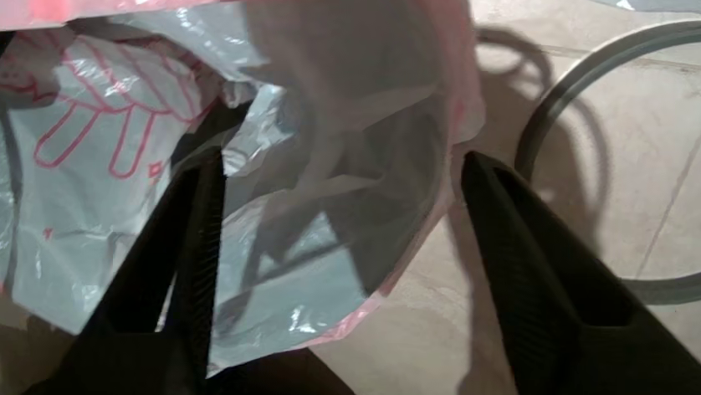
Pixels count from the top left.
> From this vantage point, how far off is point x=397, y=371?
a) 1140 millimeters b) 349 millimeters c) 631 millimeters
c) 631 millimeters
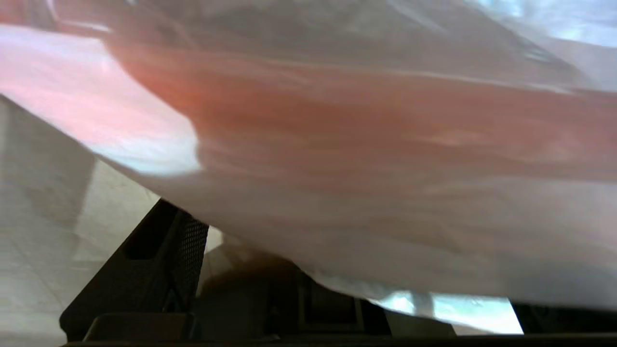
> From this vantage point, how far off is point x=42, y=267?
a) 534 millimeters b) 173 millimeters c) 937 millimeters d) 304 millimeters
a) 534 millimeters
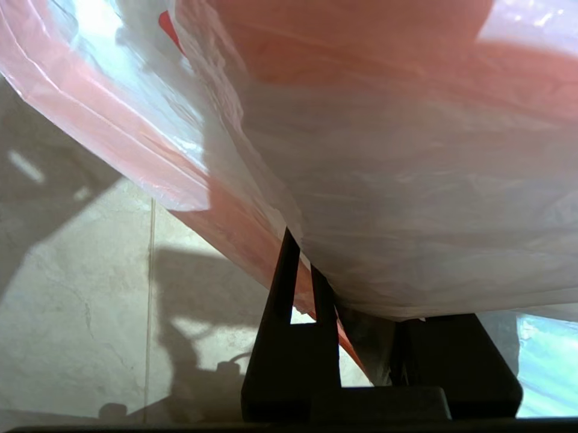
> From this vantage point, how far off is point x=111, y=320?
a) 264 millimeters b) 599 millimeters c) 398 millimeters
c) 398 millimeters
